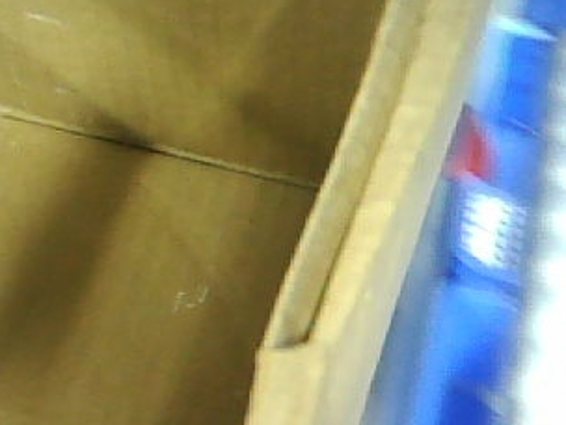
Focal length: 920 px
Please tell me the depth of point column 67, row 168 as seen from the camera. Use cm. A rough figure will do.
35
Please tell me the depth of point column 427, row 64 as seen from the camera. Use cm. A rough figure will do.
14
Please tell me the depth of point column 414, row 82 as seen from the camera. Use cm. A rough figure will do.
14
Please tell me the depth of point column 60, row 265 as seen from the camera. Use cm. A rough figure will do.
33
Please tell me the depth of point column 323, row 138 as seen from the camera. Use cm. A rough figure will do.
33
